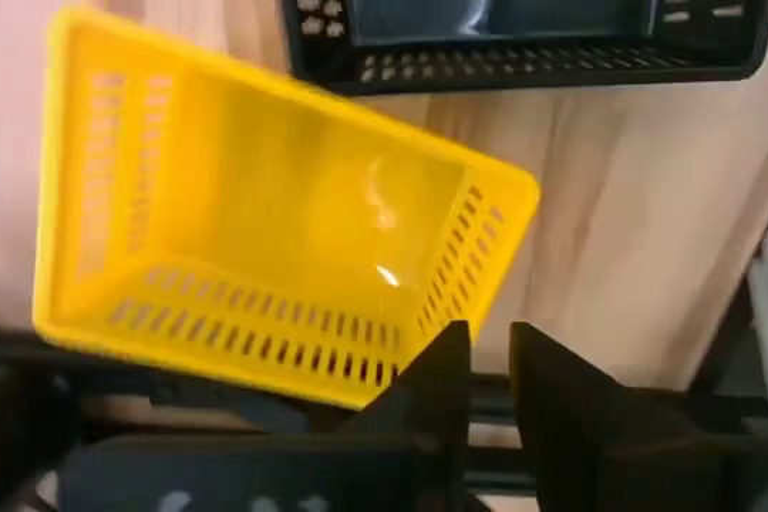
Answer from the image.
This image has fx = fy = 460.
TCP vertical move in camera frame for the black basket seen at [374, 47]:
Up.
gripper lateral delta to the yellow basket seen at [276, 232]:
Left: 10.2 cm.
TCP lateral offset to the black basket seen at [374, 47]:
Left: 4.5 cm.
